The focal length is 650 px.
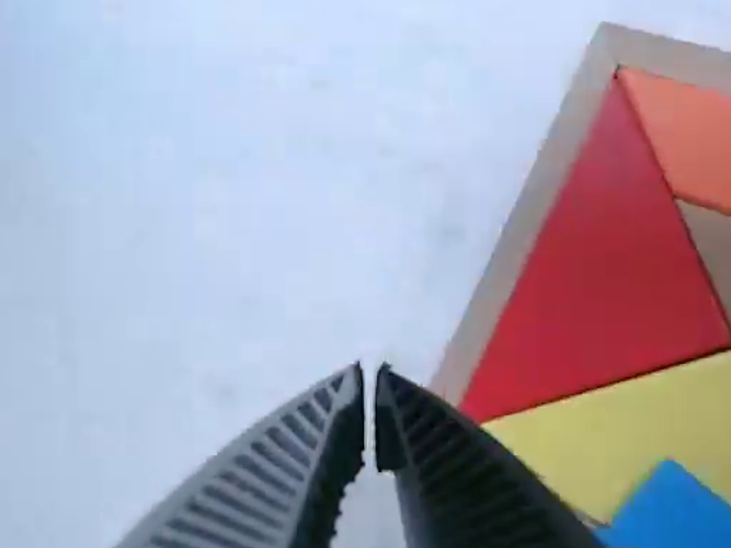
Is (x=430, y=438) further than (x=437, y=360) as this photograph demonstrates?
No

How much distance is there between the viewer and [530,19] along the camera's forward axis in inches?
6.13

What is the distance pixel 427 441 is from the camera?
0.108 meters

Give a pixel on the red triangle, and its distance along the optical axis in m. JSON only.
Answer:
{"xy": [591, 287], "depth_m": 0.143}

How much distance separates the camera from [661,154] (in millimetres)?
140

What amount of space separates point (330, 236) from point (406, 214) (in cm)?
2.2

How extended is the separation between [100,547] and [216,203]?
0.107 metres

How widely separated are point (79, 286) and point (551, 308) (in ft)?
0.480

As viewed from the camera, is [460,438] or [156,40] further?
[156,40]

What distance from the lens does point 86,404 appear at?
0.203 m

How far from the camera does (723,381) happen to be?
0.129m

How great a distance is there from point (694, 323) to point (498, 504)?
0.067 m

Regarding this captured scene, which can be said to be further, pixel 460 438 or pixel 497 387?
pixel 497 387

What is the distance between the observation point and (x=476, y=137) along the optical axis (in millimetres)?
160

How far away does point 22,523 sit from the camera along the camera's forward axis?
0.210m

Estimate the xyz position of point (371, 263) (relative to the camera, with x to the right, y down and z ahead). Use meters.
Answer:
(0.002, -0.003, 0.169)

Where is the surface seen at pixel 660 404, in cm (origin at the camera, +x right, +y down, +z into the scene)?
(6.1, 2.7, 13.3)

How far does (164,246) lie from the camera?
0.197 m
